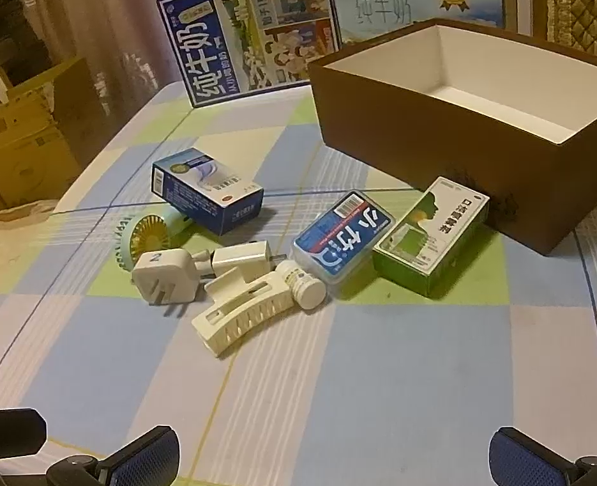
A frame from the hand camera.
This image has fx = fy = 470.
**From this vantage point, how far off is point (487, 19)?**
Close to 59.8 cm.

**Give me the depth of point (410, 464).**
28.0 cm from the camera.

**Checking: how far is point (497, 48) from my camera right now?**
The camera is 58.0 cm from point (497, 48).

**Which one is more distant from the lens: point (510, 234) or point (235, 393)?**
That's point (510, 234).

